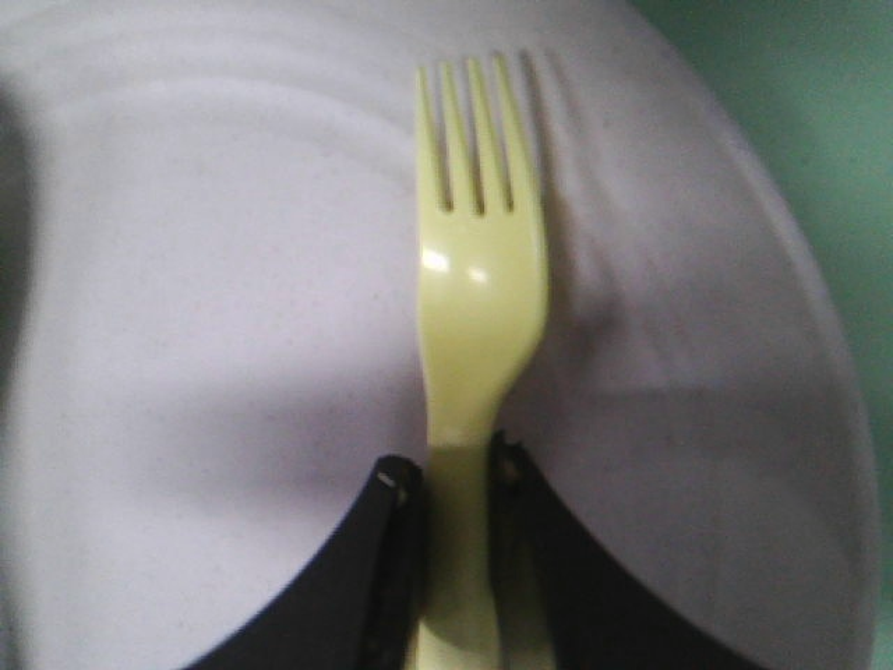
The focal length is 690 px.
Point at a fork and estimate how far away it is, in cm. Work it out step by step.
Location: (482, 236)
Edges: (421, 362), (526, 363)
Apparent span = √((526 − 421)² + (363 − 362)²) = 105 px
Actual span ≈ 1.7 cm
Distance = focal length × actual span ÷ apparent span = 690 × 1.7 ÷ 105 = 11.2 cm
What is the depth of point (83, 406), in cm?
13.8
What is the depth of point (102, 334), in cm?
13.5
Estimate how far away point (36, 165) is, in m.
0.133
